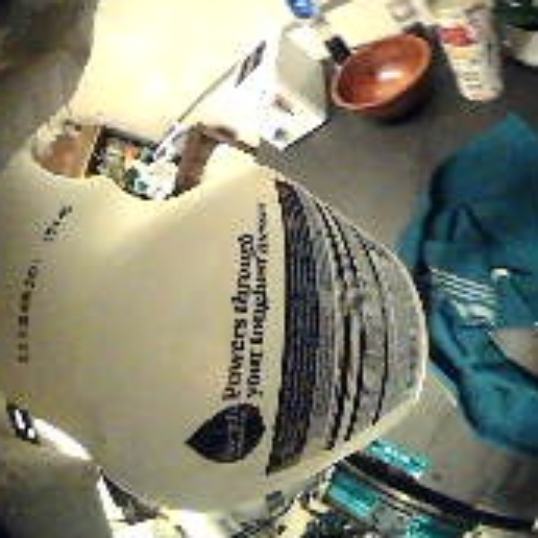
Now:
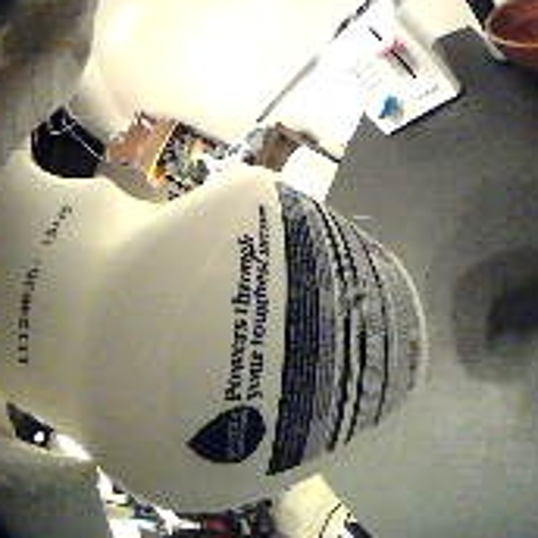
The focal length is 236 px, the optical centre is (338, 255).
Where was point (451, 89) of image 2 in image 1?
[318, 119]
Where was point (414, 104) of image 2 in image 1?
[294, 130]
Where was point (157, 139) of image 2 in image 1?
[84, 147]
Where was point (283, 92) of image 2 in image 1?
[202, 94]
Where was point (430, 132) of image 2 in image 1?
[306, 151]
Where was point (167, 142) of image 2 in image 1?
[94, 149]
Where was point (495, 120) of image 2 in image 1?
[343, 144]
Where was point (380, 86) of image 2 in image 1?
[269, 121]
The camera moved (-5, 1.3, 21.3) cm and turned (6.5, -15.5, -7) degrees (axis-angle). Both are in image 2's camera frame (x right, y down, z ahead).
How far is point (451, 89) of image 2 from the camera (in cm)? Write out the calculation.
In image 1: (318, 119)
Lens distortion: too large to triangulate
Estimated depth ~ 29.9 cm
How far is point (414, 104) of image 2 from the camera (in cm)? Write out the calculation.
In image 1: (294, 130)
Lens distortion: too large to triangulate
Estimated depth ~ 34.3 cm
